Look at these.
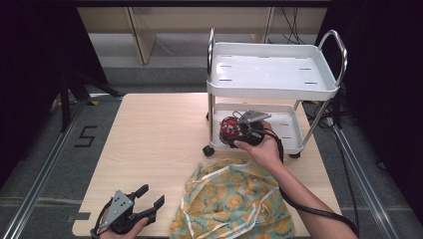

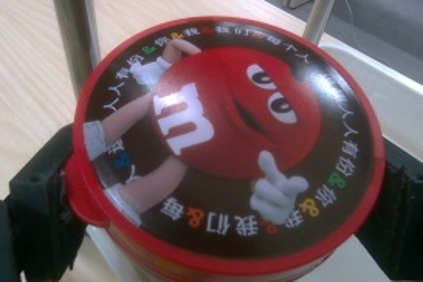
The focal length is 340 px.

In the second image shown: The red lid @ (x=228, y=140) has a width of 6.4 centimeters.
